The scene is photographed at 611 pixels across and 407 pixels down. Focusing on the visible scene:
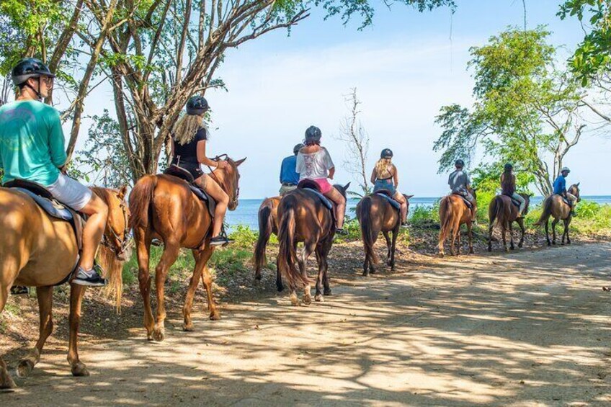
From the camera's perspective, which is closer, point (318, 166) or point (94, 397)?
point (94, 397)

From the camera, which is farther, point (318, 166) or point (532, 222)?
point (532, 222)

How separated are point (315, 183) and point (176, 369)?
5.25 m

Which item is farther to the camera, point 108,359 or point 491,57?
point 491,57

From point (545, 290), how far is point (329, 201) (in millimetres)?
4211

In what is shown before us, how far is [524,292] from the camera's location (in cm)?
1099

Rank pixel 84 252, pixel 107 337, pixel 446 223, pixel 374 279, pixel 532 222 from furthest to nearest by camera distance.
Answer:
1. pixel 532 222
2. pixel 446 223
3. pixel 374 279
4. pixel 107 337
5. pixel 84 252

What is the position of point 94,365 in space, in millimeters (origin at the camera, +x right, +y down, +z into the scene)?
(-2093, 1605, 6191)

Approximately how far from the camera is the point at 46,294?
5.97 m

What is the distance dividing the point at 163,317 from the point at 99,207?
70.9 inches

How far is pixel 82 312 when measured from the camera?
28.3 feet

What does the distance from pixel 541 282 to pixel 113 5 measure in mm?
9786

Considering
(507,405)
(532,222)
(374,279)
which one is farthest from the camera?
(532,222)

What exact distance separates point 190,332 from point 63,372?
2110 mm

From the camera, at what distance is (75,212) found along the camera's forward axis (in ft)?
19.1

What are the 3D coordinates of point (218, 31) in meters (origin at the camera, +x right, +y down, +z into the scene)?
(-1.96, -3.89, 14.12)

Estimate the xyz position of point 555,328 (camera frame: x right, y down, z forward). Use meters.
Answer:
(3.18, 1.59, 7.96)

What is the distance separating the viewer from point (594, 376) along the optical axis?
5.72 m

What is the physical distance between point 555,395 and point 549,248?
16.6 metres

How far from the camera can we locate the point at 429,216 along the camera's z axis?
76.7 feet

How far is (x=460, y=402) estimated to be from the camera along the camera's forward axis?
499 centimetres

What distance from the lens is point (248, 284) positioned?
1180 centimetres

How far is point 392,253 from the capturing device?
48.4 feet
